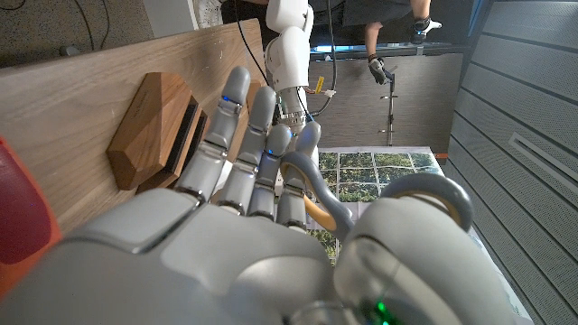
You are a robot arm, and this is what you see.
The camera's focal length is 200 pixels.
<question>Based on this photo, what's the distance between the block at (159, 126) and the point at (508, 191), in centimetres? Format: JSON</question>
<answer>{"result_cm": 200.8}</answer>
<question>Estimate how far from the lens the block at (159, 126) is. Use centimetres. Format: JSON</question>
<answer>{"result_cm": 24.4}</answer>
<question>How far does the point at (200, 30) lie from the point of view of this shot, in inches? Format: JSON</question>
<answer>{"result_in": 15.9}</answer>
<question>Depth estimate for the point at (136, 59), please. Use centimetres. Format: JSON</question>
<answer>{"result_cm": 26.3}</answer>
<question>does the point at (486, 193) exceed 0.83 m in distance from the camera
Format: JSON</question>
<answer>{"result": true}</answer>
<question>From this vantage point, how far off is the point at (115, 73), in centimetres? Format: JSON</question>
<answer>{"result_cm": 23.4}</answer>
